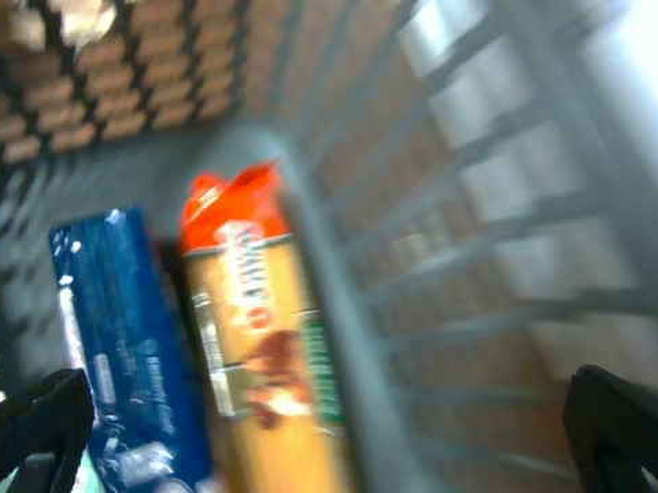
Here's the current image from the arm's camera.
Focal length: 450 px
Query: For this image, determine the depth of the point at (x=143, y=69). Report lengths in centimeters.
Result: In this image, the depth of the point at (x=143, y=69) is roughly 26.6 cm.
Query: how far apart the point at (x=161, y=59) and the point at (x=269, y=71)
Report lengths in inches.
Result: The straight-line distance between the point at (x=161, y=59) and the point at (x=269, y=71) is 2.8 in.
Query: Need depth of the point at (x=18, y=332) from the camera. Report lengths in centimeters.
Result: The point at (x=18, y=332) has a depth from the camera of 28.8 cm.
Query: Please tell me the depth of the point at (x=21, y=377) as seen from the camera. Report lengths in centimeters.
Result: The distance from the camera to the point at (x=21, y=377) is 28.1 cm.
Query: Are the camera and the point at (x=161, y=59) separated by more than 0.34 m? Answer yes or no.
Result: No
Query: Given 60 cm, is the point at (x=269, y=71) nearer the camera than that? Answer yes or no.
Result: Yes
